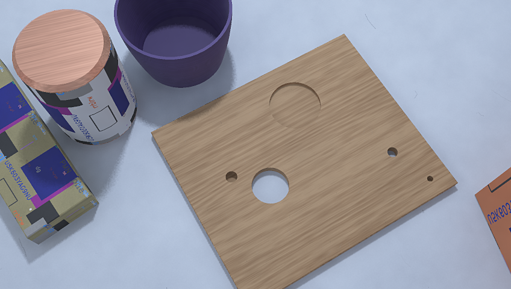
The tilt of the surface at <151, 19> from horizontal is 78°.
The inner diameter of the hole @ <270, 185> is 0.03 meters.
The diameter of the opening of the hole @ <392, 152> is 0.01 meters.
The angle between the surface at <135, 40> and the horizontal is 79°.
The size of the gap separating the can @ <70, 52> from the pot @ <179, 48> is 0.01 meters.
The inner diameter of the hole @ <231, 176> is 0.01 meters.
